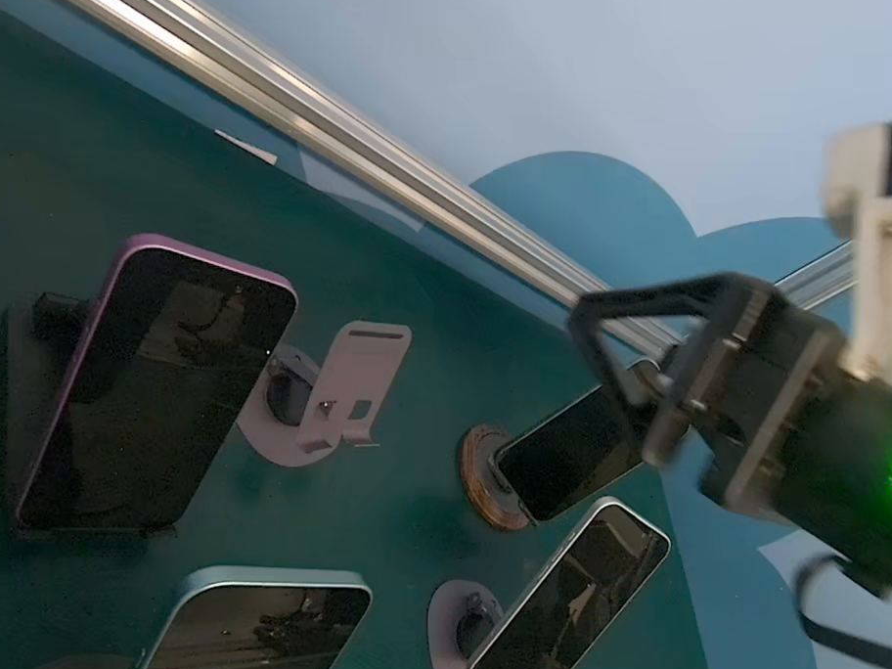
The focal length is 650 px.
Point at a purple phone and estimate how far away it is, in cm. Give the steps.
Location: (184, 327)
Edges: (69, 363), (223, 440)
Apparent size = sqrt((223 - 69)^2 + (440 - 363)^2) = 172 px
Actual size: about 7.0 cm
Distance = focal length * actual size / apparent size = 650 * 7.0 / 172 = 26.5 cm
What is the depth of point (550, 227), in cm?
63.8
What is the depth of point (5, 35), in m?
0.388
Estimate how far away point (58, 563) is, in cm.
30.7
